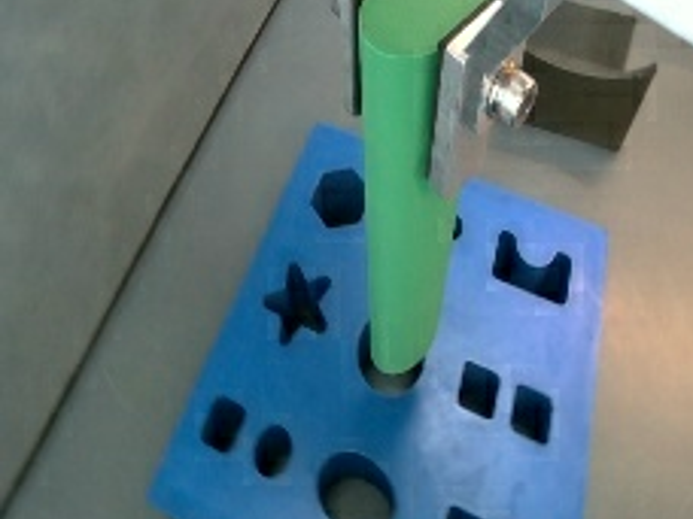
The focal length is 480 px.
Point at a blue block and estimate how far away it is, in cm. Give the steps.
Position in the image: (487, 450)
Edge pixels: (224, 324), (584, 464)
Size in pixels = sqrt((584 - 224)^2 + (464 - 324)^2) = 386 px
True size: about 22.7 cm
Distance from the camera = focal length * true size / size in pixels = 480 * 22.7 / 386 = 28.2 cm
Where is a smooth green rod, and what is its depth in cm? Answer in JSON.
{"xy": [405, 16], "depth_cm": 12.6}
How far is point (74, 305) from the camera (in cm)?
34.5
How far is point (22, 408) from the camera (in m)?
0.316
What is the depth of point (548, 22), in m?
0.475
